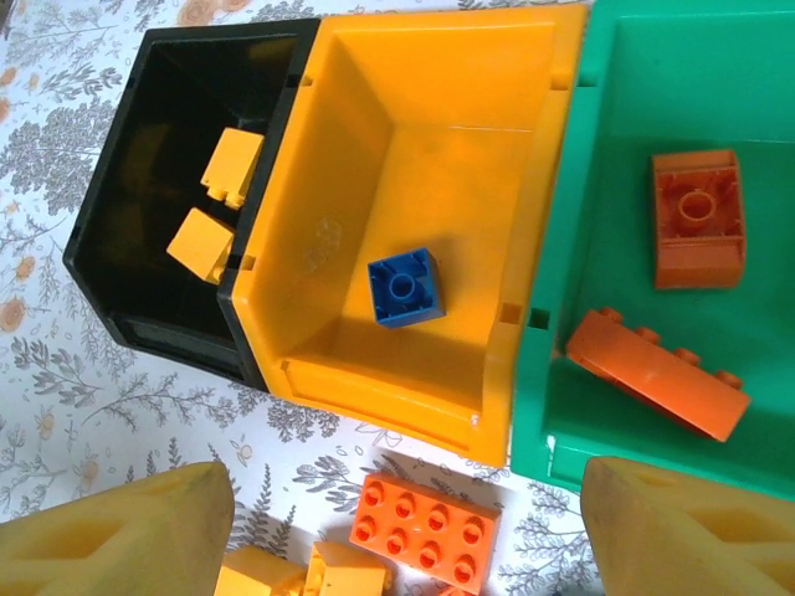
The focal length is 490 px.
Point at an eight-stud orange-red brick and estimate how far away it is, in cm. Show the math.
Position in the image: (430, 534)
Edges: (357, 510), (490, 555)
Span in pixels = sqrt((490 - 357)^2 + (555 - 510)^2) = 140 px
Actual span: about 6.4 cm
Distance from the camera = focal length * actual span / span in pixels = 490 * 6.4 / 140 = 22.4 cm
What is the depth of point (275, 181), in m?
0.213
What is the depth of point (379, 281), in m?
0.245
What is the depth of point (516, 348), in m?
0.161
